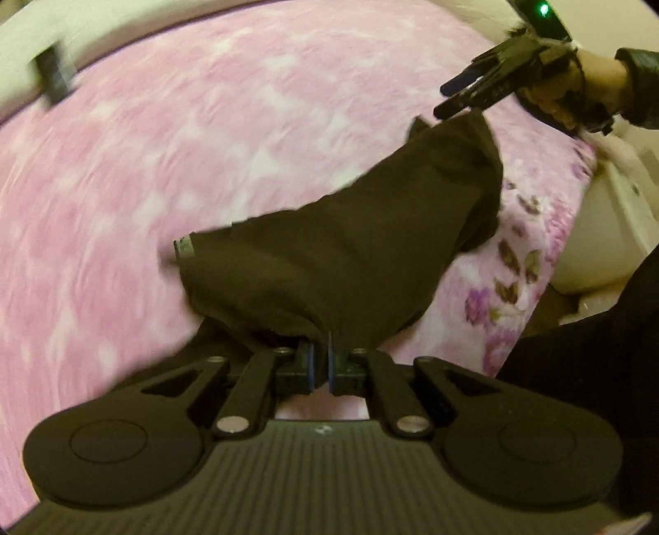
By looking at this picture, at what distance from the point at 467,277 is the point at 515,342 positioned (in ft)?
0.40

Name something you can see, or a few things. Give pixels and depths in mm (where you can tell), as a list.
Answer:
- dark brown garment (351, 254)
- small pale label (184, 247): 309 mm
- pink rose bedspread (165, 164): 360 mm

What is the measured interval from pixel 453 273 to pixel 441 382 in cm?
33.8

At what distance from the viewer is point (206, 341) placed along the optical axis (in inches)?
11.35

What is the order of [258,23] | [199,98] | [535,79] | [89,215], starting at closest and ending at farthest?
[535,79] < [89,215] < [199,98] < [258,23]

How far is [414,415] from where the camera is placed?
6.2 centimetres

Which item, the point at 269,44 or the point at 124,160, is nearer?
the point at 124,160

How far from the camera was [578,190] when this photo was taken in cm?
55.0

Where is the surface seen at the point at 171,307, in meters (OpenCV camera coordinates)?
(-0.163, 0.045, 0.299)

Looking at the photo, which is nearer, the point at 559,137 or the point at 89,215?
the point at 89,215

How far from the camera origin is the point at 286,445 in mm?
53

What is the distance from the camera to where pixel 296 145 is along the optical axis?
0.41 meters

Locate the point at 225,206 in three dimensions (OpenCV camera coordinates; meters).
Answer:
(-0.117, -0.070, 0.352)

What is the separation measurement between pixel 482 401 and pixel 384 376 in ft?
0.10

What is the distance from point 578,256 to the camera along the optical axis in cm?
93.2

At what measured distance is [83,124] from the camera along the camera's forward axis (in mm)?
360

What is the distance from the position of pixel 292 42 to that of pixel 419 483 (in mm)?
700

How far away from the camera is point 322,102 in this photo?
45.6 centimetres
